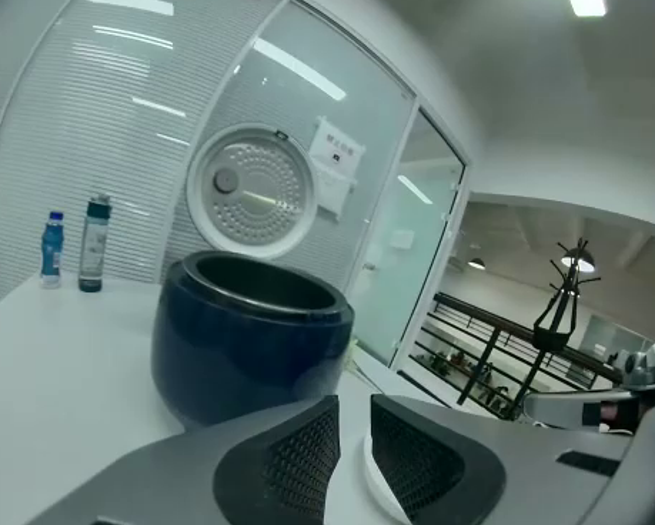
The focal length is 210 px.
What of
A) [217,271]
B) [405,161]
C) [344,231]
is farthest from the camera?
[405,161]

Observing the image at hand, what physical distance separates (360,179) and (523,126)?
208.3 cm

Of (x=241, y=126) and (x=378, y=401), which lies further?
(x=241, y=126)

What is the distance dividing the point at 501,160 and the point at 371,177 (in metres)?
1.61

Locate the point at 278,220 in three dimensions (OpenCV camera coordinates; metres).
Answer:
(-0.103, -0.090, 0.459)

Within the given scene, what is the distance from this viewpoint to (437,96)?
144.4 centimetres

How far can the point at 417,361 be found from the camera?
222.5 cm

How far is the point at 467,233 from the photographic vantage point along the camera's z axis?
4.49 m

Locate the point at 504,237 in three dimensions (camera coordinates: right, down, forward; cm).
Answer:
(382.0, -65.5, 383.0)

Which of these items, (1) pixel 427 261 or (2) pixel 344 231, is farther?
(1) pixel 427 261

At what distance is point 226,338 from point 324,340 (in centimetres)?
9.9

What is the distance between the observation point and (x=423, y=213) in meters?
2.11

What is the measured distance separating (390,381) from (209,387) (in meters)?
0.49

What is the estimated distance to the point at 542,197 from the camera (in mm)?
1345

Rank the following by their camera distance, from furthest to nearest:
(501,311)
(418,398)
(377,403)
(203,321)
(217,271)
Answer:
(501,311) > (418,398) > (217,271) > (203,321) > (377,403)

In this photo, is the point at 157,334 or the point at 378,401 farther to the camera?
the point at 157,334

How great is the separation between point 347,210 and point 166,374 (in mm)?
1274

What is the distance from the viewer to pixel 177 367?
0.18 metres

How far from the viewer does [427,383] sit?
1930 mm

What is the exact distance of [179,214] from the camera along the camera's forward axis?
2.968ft

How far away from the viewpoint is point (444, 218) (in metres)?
1.95

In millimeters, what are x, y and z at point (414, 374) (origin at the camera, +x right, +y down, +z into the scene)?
(942, 1225, 2042)

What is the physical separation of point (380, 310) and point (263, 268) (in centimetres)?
214.5
